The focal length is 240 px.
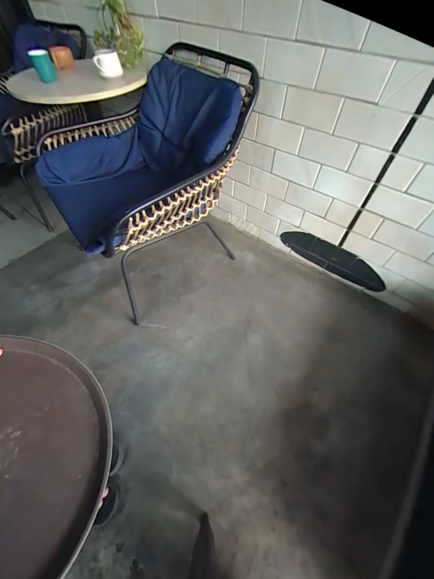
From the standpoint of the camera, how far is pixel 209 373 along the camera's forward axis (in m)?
0.92

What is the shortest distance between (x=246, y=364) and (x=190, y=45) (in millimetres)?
1151

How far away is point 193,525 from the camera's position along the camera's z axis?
2.197 ft

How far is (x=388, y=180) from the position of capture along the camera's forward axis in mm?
760

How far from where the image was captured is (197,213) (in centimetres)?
92.8

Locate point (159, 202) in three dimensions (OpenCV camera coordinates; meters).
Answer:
(-0.168, -0.254, 0.696)

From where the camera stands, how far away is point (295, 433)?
812 mm

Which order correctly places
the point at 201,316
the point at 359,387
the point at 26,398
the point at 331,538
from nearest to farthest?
the point at 26,398 → the point at 331,538 → the point at 359,387 → the point at 201,316

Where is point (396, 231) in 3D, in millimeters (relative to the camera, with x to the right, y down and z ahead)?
(636, -207, 846)

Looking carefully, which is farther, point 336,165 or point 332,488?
point 336,165

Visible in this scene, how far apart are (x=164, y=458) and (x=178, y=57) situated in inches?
57.42

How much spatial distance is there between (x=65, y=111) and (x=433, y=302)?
5.716 feet

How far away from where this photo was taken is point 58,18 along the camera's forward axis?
107.3cm

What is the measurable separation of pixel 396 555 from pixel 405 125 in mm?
1105

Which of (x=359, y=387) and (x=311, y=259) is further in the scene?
(x=311, y=259)

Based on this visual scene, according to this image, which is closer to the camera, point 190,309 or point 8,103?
point 190,309

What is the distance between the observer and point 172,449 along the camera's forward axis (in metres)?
0.77

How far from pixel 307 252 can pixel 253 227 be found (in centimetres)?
30.9

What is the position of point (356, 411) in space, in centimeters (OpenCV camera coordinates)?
(47.2, 41.2, 80.4)

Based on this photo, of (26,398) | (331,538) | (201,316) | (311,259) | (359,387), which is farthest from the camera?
(311,259)

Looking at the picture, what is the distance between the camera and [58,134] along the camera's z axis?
901 mm

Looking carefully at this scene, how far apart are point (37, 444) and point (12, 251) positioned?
1.39 metres

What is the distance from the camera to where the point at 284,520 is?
0.68 m
